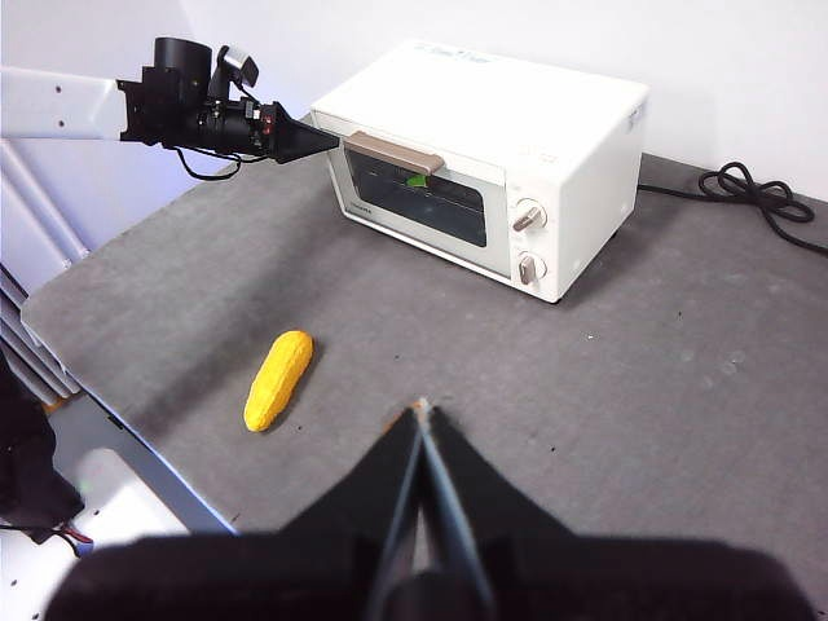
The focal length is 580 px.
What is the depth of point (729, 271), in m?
0.724
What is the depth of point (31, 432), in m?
0.574
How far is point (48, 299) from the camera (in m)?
0.864
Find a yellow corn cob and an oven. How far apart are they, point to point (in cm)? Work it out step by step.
Yellow corn cob: pixel (280, 378), depth ≈ 66.2 cm
Oven: pixel (503, 130), depth ≈ 63.7 cm
Offset across the image ≈ 37.1 cm
Depth offset = 66.2 − 63.7 = 2.5 cm
Distance = √(offset across the image² + depth offset²) = √(37.1² + 2.5²) = 37.2 cm
